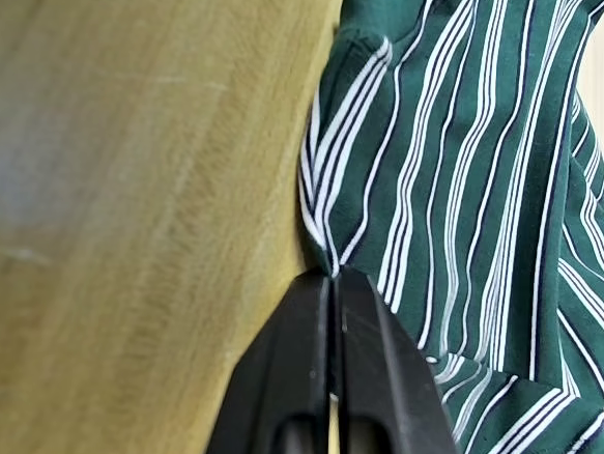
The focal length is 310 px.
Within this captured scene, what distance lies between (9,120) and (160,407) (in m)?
0.075

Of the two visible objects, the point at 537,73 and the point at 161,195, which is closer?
the point at 161,195

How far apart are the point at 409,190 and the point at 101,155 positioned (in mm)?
104

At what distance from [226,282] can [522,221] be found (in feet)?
0.551

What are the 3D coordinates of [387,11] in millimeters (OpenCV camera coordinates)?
(33, -82, 127)

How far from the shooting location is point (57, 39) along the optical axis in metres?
0.071

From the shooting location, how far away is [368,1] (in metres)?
0.122

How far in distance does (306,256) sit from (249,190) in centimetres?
2.7

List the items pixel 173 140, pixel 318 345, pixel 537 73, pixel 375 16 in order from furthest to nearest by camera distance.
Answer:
pixel 537 73 > pixel 375 16 > pixel 173 140 > pixel 318 345

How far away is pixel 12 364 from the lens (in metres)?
0.063

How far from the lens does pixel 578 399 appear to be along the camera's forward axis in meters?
0.142

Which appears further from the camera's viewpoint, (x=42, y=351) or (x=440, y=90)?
(x=440, y=90)

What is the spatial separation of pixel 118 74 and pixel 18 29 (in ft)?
0.065

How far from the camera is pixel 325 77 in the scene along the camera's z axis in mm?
109

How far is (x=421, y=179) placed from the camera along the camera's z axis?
0.437ft

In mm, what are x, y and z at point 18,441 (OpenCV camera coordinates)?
(-60, 45, 62)

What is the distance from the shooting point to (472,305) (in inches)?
5.80

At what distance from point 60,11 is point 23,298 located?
0.063m

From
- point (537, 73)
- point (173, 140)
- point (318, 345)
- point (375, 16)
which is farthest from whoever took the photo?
point (537, 73)

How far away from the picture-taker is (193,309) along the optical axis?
85mm

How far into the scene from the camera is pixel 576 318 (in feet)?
0.624

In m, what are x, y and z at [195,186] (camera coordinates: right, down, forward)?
(-0.030, -0.011, 0.088)

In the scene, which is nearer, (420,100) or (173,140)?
(173,140)
